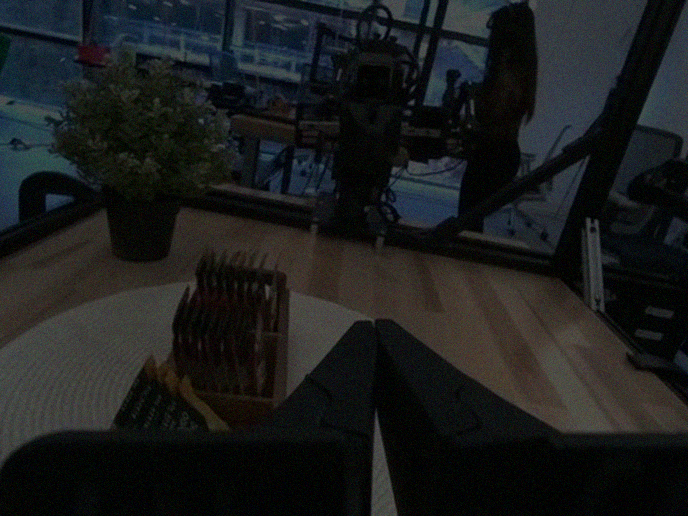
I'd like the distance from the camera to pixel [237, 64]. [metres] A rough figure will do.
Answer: It's 3.4 metres away.
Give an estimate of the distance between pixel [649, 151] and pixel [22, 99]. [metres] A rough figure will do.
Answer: Roughly 4.5 metres.
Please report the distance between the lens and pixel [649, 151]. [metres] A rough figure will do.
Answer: That's 2.2 metres.
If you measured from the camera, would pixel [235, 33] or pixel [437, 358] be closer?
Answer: Should be pixel [437, 358].
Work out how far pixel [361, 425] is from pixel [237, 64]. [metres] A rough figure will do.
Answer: Best guess: 3.7 metres.
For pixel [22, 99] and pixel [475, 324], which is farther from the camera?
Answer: Pixel [22, 99] is deeper.
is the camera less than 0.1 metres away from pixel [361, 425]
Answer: Yes.
